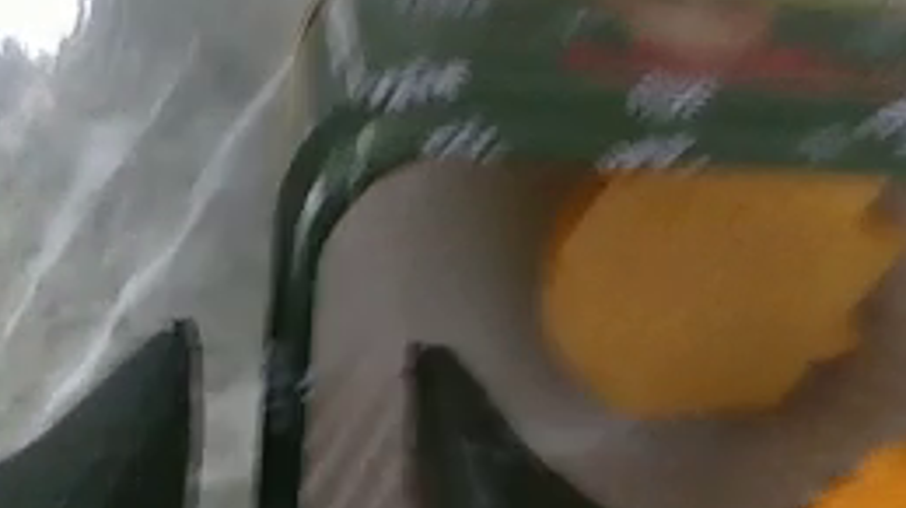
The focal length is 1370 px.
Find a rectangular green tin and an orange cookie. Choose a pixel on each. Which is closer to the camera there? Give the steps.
Rectangular green tin: at (425, 64), depth ≈ 12.4 cm
Orange cookie: at (697, 292), depth ≈ 15.5 cm
Comparison: 12.4 < 15.5
Closer: rectangular green tin
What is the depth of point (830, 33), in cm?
14.1
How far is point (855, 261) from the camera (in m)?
0.154
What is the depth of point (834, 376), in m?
0.160
